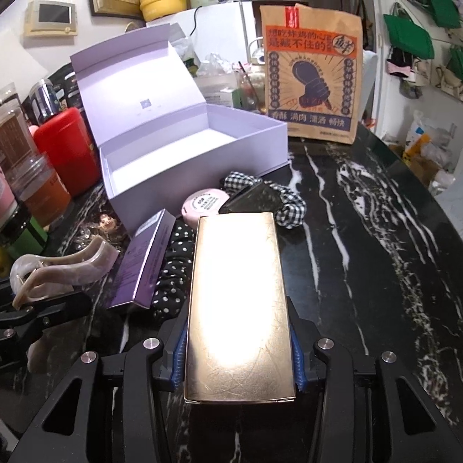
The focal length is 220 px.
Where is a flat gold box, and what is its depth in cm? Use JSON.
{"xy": [240, 298], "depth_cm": 9.6}
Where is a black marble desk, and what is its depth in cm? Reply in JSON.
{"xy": [367, 249], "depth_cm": 17.6}
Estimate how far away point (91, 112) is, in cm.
28.6
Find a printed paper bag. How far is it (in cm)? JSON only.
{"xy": [313, 71], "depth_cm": 24.1}
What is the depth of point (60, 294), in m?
0.105
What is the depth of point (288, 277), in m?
0.170
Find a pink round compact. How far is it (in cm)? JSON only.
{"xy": [205, 203], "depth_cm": 20.7}
